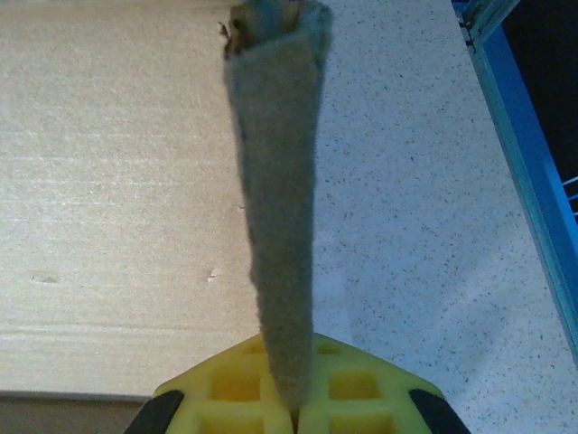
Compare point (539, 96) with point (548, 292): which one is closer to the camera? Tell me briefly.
Should be point (548, 292).
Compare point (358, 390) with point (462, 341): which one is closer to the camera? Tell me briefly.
Should be point (358, 390).
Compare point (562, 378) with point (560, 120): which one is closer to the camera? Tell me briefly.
Should be point (562, 378).
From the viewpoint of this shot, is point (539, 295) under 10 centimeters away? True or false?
False
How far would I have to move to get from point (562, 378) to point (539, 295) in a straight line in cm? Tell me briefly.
They're about 8 centimeters apart.
